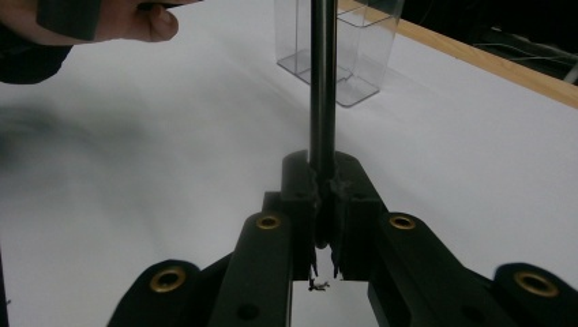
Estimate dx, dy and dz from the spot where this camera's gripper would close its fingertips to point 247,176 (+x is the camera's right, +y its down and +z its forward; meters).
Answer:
(-0.043, 0.002, 0.138)

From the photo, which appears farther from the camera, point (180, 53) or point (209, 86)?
point (180, 53)

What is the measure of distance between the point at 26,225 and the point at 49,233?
0.022 meters

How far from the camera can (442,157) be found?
26.4cm

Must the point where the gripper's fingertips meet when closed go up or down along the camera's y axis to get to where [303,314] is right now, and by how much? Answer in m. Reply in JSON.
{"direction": "down", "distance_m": 0.082}

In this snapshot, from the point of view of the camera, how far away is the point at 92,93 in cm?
33.3

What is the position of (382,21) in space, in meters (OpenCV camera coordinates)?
(0.085, -0.129, 0.265)

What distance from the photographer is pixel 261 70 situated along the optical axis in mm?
364

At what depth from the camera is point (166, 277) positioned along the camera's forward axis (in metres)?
0.061

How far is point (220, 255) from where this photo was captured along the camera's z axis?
0.668ft

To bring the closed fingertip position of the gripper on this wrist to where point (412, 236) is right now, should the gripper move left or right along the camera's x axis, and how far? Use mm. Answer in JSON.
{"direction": "right", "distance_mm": 20}

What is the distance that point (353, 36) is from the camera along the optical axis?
26.0cm

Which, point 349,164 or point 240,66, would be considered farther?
point 240,66

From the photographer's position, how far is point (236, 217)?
0.224m

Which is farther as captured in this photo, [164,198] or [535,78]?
[535,78]

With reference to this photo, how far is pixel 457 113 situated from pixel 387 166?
117 mm

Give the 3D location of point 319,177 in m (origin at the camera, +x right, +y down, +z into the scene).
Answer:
(0.010, 0.004, 0.096)

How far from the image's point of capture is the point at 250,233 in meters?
0.070

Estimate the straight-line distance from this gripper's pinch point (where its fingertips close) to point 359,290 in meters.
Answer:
0.110

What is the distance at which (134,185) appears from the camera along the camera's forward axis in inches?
9.63

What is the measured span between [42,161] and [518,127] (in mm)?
452

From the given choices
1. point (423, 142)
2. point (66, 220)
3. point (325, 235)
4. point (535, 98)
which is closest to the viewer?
point (325, 235)

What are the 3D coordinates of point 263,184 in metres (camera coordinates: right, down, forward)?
(-0.020, 0.017, 0.245)

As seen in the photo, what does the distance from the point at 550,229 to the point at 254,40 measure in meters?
0.385

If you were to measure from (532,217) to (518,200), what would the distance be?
0.050 feet

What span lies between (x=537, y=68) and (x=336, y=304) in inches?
76.19

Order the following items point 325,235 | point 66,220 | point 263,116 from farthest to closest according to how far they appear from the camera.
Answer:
point 263,116, point 66,220, point 325,235
